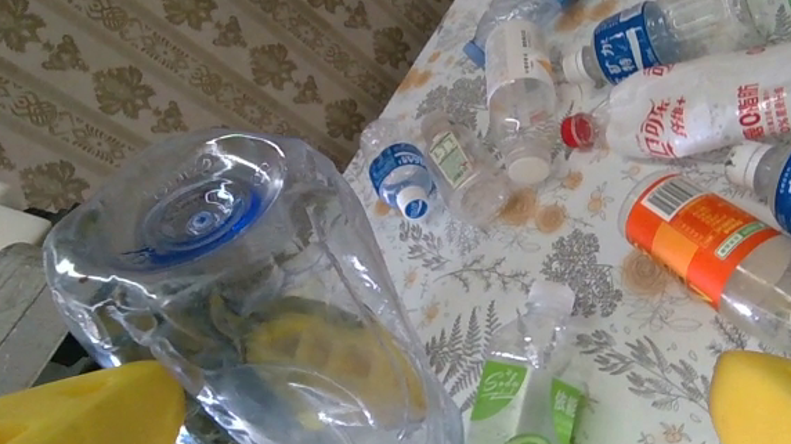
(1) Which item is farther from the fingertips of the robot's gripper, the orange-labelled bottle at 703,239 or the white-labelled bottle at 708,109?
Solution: the white-labelled bottle
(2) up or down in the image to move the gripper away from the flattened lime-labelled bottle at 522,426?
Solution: up
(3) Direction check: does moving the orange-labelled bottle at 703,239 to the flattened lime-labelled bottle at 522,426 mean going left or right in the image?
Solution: left
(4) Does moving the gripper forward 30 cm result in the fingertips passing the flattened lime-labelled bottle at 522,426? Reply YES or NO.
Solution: YES
